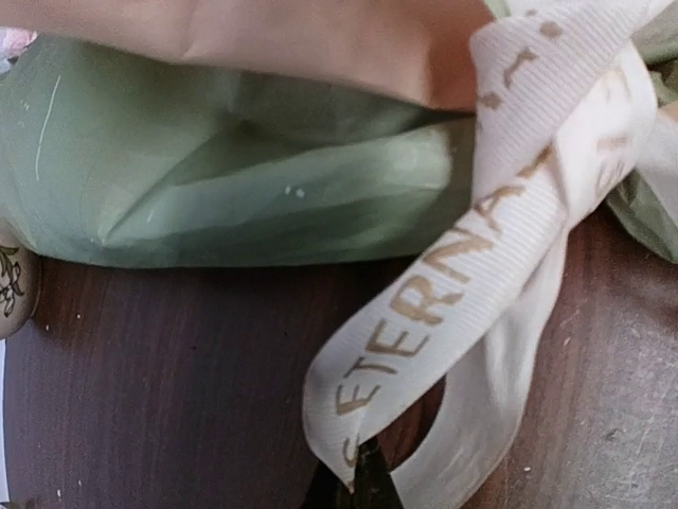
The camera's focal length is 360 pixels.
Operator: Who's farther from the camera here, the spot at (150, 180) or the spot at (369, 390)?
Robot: It would be the spot at (150, 180).
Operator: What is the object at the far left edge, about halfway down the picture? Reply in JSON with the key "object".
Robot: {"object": "a rounded cream-coloured item with a dark floral pattern, only partly in view"}
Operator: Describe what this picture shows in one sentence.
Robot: A white ribbon with gold lettering hangs from green and peach wrapping material over a dark brown wood-look surface, with dark gripper tips at the bottom edge.
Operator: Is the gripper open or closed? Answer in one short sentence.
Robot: The gripper looks closed or nearly closed.
